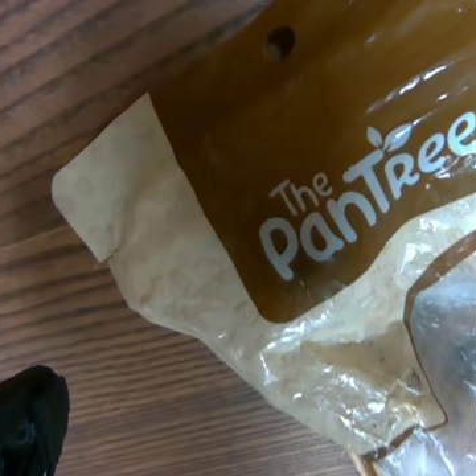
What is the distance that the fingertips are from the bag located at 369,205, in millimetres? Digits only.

47

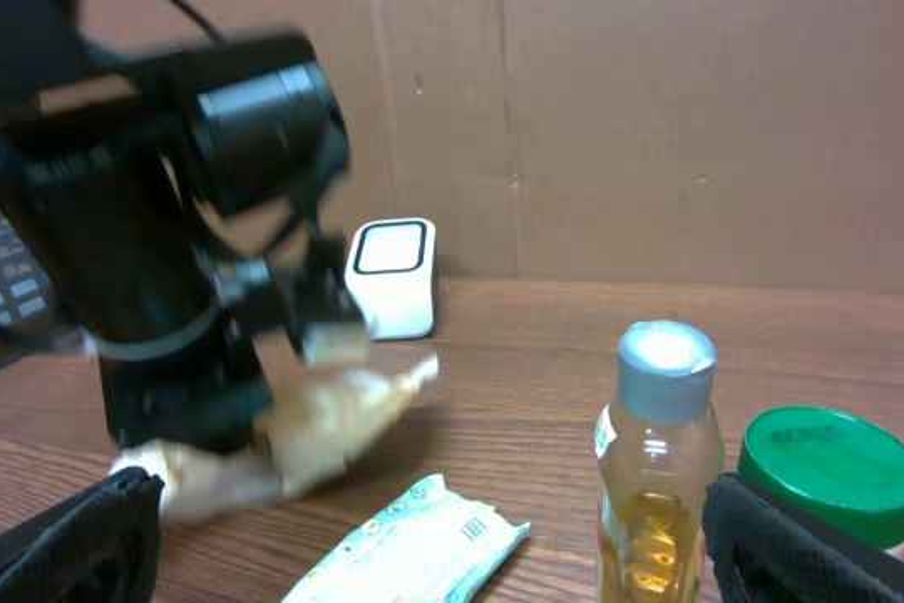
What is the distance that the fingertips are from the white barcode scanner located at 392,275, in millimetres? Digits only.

442

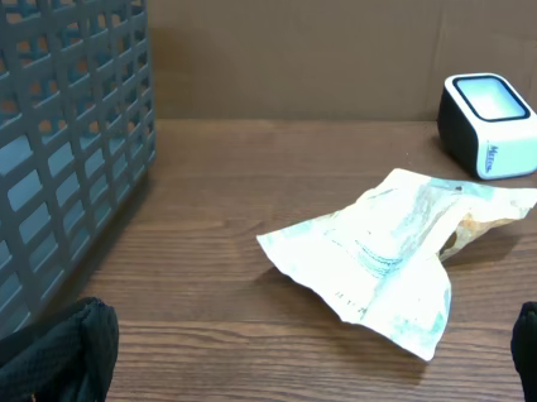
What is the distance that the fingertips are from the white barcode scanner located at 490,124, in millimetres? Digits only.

421

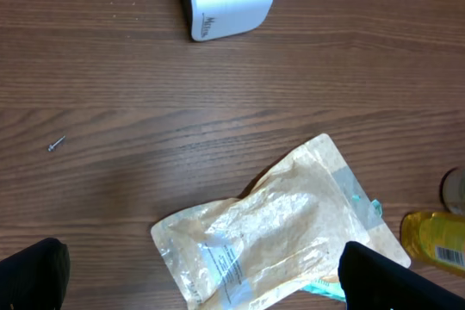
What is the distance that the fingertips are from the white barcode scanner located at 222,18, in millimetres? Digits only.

267

